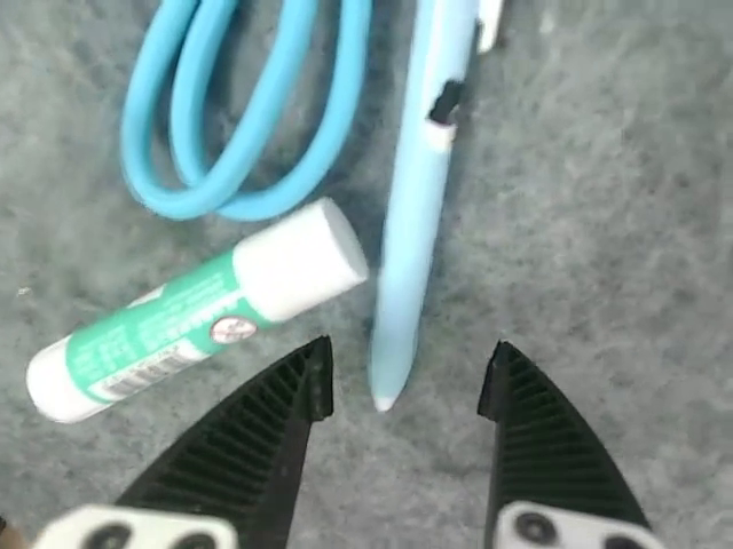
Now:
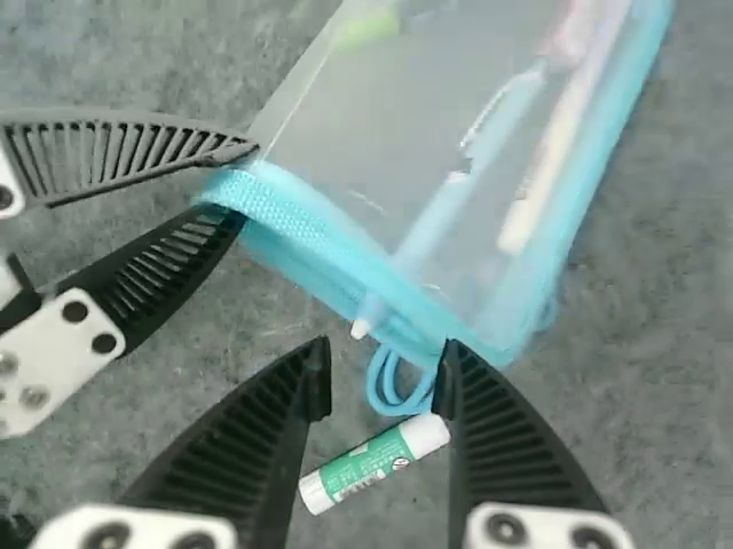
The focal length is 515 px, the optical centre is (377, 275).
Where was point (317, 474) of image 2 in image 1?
[64, 343]
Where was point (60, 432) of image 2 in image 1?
out of view
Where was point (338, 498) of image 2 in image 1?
[105, 394]
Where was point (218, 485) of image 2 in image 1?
on the gripper
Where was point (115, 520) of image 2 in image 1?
on the gripper
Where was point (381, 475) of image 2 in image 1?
[191, 353]
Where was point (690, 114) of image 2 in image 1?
out of view
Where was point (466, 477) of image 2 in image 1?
on the gripper
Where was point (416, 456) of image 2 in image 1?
[269, 316]
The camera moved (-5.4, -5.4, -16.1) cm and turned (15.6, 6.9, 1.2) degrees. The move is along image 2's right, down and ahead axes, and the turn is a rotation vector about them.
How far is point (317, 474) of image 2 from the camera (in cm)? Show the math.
Same point in image 1: (64, 343)
Lens distortion: small
With the camera's turn undone = (64, 343) rotated by (-15.6, -6.9, -1.2) degrees = (-57, 518)
Shift in x = -57 - 317 = -374 px
Pixels from centre = -57 - 377 = -434 px
Depth = (focal length * move right - pixels from centre * move ahead) / shift = (515 * (-5.4) - (-434) * (-16.1)) / (-374) = (-2781 - 6987.4) / (-374) = -9768.4 / (-374) = 26.1 cm
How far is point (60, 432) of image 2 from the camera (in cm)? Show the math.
Same point in image 1: out of view, so can't triangulate
Depth by eye: about 25.6 cm
